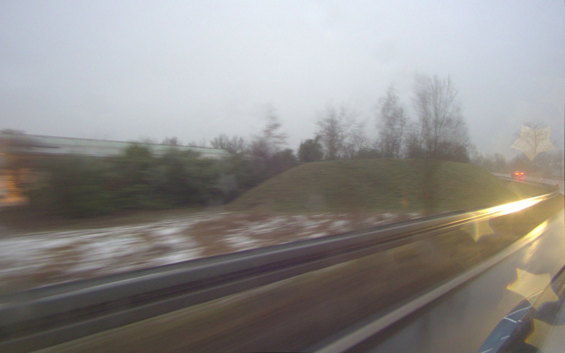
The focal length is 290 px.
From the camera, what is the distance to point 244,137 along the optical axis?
31.7 metres

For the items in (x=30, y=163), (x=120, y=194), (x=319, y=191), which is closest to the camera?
(x=30, y=163)

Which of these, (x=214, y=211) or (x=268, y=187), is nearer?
(x=214, y=211)

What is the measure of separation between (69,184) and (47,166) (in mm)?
1410

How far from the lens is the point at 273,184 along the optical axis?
77.6 ft

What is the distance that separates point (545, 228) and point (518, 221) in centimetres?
171

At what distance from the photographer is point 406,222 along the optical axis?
514 inches

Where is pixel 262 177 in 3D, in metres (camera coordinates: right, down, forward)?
(-1.56, 0.39, 28.49)

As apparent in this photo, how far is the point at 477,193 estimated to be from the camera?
23.4 meters

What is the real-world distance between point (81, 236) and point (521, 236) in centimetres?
1582

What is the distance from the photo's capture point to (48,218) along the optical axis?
1658cm

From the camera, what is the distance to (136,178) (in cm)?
2124

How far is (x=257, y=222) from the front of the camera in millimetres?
14527

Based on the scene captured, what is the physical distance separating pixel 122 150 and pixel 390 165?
2238cm

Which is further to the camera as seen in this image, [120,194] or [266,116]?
[266,116]

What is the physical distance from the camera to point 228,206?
2243 cm

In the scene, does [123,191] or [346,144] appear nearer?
[123,191]

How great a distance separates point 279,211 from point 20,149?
50.6 ft

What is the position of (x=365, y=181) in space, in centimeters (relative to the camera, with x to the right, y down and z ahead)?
(695, 68, 2337)

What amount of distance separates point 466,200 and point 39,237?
26.2 m

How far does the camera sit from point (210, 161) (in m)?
28.7

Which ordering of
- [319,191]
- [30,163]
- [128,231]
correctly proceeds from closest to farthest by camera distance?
[128,231], [30,163], [319,191]

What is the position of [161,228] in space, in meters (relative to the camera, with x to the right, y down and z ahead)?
(-5.58, 2.53, 13.87)
